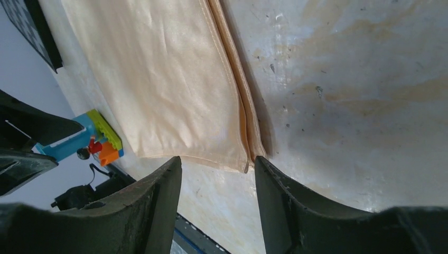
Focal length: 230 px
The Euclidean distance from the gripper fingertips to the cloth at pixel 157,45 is 12 cm.
